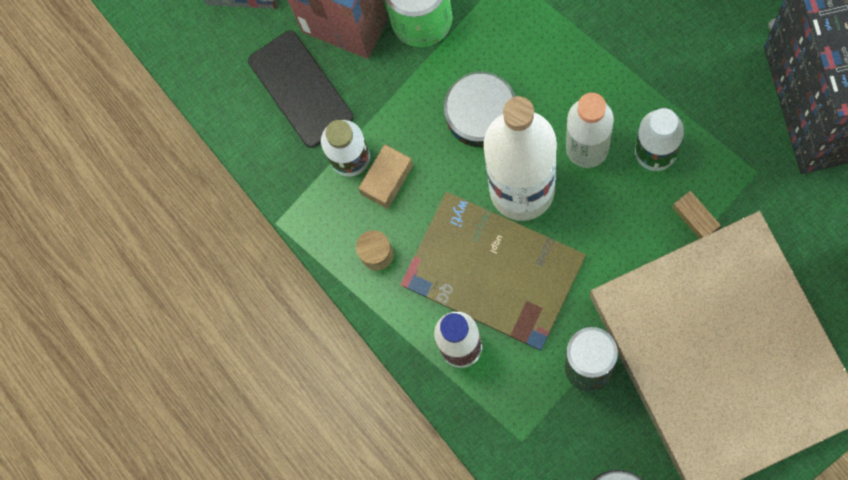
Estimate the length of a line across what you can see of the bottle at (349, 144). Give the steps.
Real size ≈ 4.5 cm
Opposite edges: (327, 156), (363, 138)
Apparent size = √((363 − 327)² + (156 − 138)²) = 40 px
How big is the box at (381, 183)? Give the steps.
Real size ≈ 6.4 cm
Opposite edges: (371, 200), (399, 153)
Apparent size = √((399 − 371)² + (200 − 153)²) = 55 px
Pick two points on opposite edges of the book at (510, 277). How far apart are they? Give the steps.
Real size ≈ 17.7 cm
Opposite edges: (424, 238), (563, 302)
Apparent size = √((563 − 424)² + (302 − 238)²) = 153 px
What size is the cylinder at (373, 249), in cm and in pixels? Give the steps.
Real size ≈ 4.6 cm
Opposite edges: (365, 232), (383, 268)
Apparent size = √((383 − 365)² + (268 − 232)²) = 40 px
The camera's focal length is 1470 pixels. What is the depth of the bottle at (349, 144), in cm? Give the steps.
Distance from the camera = focal length × real size ÷ apparent size = 1470 × 4.5 ÷ 40 = 165.4 cm
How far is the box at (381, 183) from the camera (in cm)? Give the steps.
Distance from the camera = focal length × real size ÷ apparent size = 1470 × 6.4 ÷ 55 = 171.1 cm
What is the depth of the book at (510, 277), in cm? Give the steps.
Distance from the camera = focal length × real size ÷ apparent size = 1470 × 17.7 ÷ 153 = 170.1 cm
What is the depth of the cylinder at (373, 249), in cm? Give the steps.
Distance from the camera = focal length × real size ÷ apparent size = 1470 × 4.6 ÷ 40 = 169.0 cm
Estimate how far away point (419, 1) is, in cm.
166.4
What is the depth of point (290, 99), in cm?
175.8
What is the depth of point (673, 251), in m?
1.65
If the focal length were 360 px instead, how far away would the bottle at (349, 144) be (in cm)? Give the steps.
Distance from the camera = focal length × real size ÷ apparent size = 360 × 4.5 ÷ 40 = 40.5 cm
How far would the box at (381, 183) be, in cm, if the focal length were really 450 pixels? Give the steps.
Distance from the camera = focal length × real size ÷ apparent size = 450 × 6.4 ÷ 55 = 52.4 cm
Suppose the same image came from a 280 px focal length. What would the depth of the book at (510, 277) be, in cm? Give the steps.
Distance from the camera = focal length × real size ÷ apparent size = 280 × 17.7 ÷ 153 = 32.4 cm
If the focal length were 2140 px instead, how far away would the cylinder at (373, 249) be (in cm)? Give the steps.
Distance from the camera = focal length × real size ÷ apparent size = 2140 × 4.6 ÷ 40 = 246.1 cm
